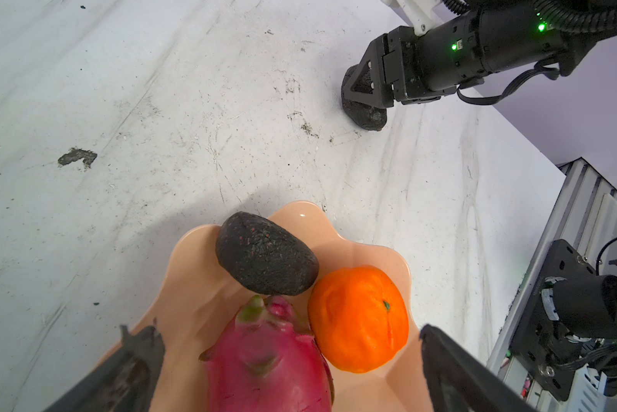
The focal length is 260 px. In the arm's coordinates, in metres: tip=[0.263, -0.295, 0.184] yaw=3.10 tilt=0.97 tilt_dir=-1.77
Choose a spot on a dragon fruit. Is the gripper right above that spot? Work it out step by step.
Dragon fruit: pixel (270, 386)
Where the gripper would land: (263, 343)
Error right in the picture ≈ 0.005 m
Error up in the picture ≈ -0.021 m
Picture right, in the arm's axes = (cos(yaw), sin(yaw)) = (cos(3.10), sin(3.10)) = (-0.999, 0.042)
Picture up, in the arm's axes = (-sin(yaw), cos(yaw)) = (-0.042, -0.999)
Move = error right × picture right + error up × picture up = 0.005 × (-0.999, 0.042) + (-0.021) × (-0.042, -0.999) = (-0.004, 0.021) m
Goal = tip + move = (0.263, -0.295) + (-0.004, 0.021) = (0.259, -0.274) m
Distance to move = √((-0.004)² + 0.021²) = 0.021 m
Lined up (within 0.02 m)? 0.021 ≥ 0.02, so no
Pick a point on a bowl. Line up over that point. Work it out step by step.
Bowl: pixel (383, 396)
Where the gripper would land: (263, 343)
Error right in the picture ≈ 0.113 m
Error up in the picture ≈ -0.038 m
Picture right, in the arm's axes = (cos(yaw), sin(yaw)) = (cos(3.10), sin(3.10)) = (-0.999, 0.042)
Picture up, in the arm's axes = (-sin(yaw), cos(yaw)) = (-0.042, -0.999)
Move = error right × picture right + error up × picture up = 0.113 × (-0.999, 0.042) + (-0.038) × (-0.042, -0.999) = (-0.111, 0.043) m
Goal = tip + move = (0.263, -0.295) + (-0.111, 0.043) = (0.152, -0.252) m
Distance to move = √((-0.111)² + 0.043²) = 0.119 m
Lined up before the move (within 0.02 m)? 0.119 ≥ 0.02, so no
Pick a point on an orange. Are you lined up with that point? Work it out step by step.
Orange: pixel (358, 314)
Where the gripper would land: (263, 343)
Error right in the picture ≈ 0.063 m
Error up in the picture ≈ 0.017 m
Picture right, in the arm's axes = (cos(yaw), sin(yaw)) = (cos(3.10), sin(3.10)) = (-0.999, 0.042)
Picture up, in the arm's axes = (-sin(yaw), cos(yaw)) = (-0.042, -0.999)
Move = error right × picture right + error up × picture up = 0.063 × (-0.999, 0.042) + 0.017 × (-0.042, -0.999) = (-0.064, -0.014) m
Goal = tip + move = (0.263, -0.295) + (-0.064, -0.014) = (0.199, -0.309) m
Distance to move = √((-0.064)² + (-0.014)²) = 0.066 m
Lined up (within 0.02 m)? 0.066 ≥ 0.02, so no
